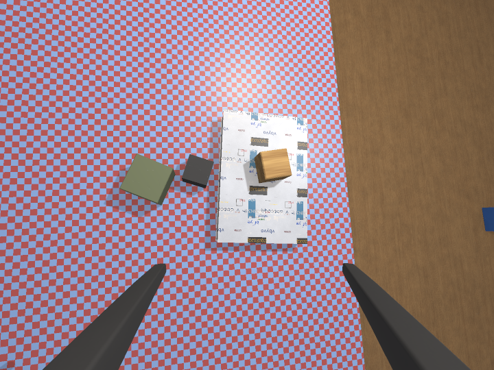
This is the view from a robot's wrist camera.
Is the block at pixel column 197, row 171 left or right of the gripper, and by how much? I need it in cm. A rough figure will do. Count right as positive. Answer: -8
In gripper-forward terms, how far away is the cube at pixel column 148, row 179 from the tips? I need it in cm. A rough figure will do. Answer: 22
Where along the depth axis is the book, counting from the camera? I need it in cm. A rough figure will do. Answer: 40
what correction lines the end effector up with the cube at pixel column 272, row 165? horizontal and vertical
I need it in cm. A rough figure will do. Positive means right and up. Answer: [3, 1]
